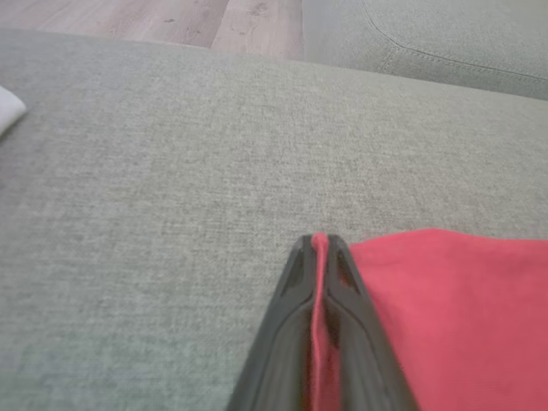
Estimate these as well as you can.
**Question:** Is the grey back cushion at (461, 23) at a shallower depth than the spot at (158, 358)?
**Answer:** No.

